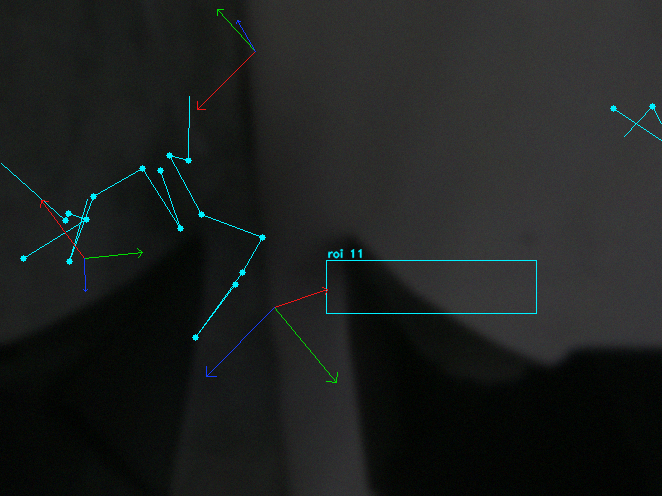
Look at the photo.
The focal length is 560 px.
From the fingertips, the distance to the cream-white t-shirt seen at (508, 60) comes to 7.7 cm.
